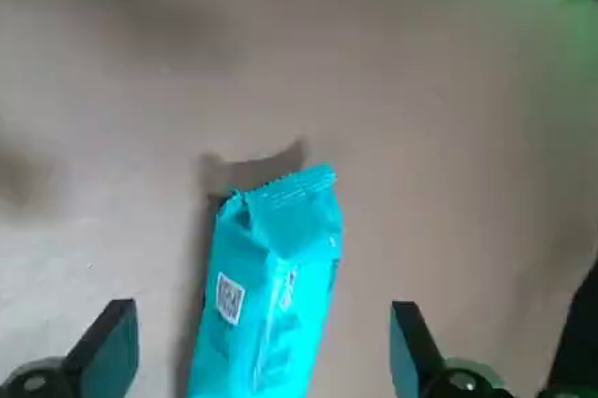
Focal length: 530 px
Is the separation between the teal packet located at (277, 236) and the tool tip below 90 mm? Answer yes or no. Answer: Yes.
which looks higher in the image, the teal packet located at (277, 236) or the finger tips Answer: The teal packet located at (277, 236).
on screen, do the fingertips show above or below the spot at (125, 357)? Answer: Above.
